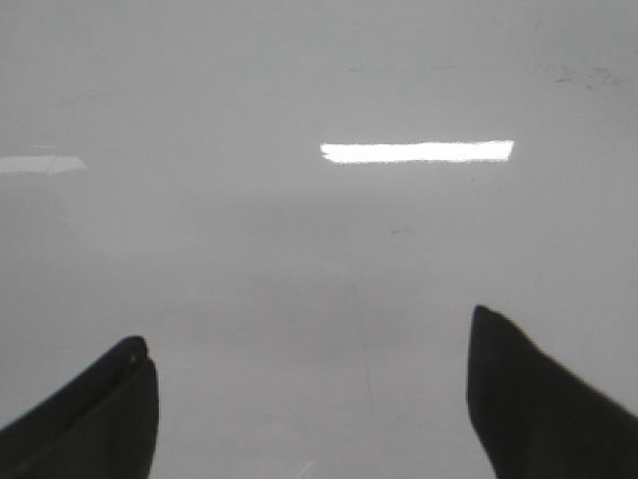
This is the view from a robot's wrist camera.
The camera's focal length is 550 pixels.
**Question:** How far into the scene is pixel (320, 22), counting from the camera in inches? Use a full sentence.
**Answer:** Seen from the camera, pixel (320, 22) lies at a depth of 13.1 inches.

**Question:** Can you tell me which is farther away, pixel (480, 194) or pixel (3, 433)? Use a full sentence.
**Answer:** Between pixel (3, 433) and pixel (480, 194), the one that lies farther from the camera is pixel (480, 194).

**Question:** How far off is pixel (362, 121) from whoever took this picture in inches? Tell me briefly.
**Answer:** The distance from the camera to pixel (362, 121) is 13.2 inches.

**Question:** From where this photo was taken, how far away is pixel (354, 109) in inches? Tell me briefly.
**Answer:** The camera's distance to pixel (354, 109) comes out to 13.2 inches.

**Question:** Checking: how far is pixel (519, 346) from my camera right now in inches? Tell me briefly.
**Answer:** Pixel (519, 346) appears at a camera distance of 4.1 inches.

